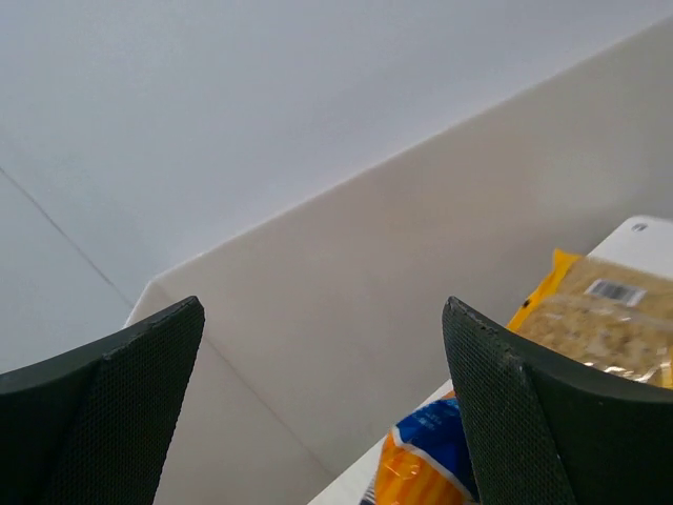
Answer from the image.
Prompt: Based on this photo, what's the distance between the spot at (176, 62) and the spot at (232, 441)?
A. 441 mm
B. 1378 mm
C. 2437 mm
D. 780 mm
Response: A

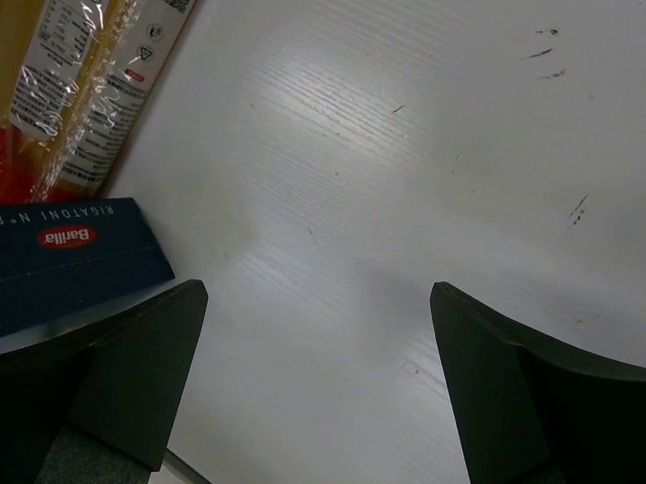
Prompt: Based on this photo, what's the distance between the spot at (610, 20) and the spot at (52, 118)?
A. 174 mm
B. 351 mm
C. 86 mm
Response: B

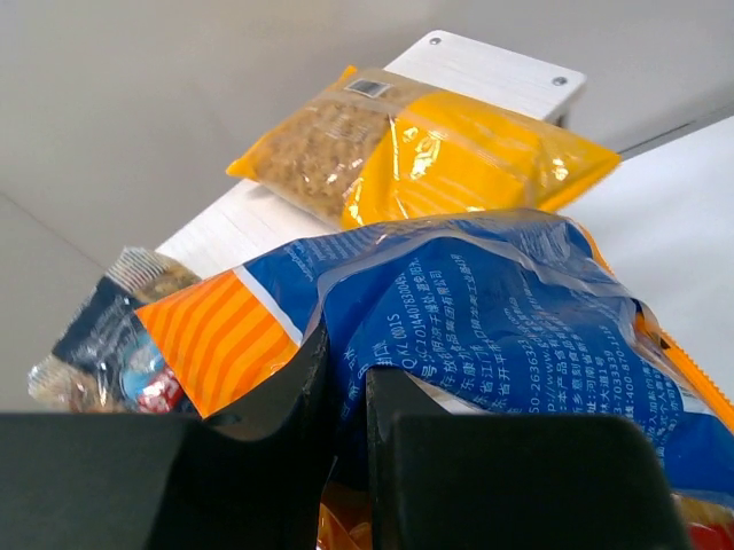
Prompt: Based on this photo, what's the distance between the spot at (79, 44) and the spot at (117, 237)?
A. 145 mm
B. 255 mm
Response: B

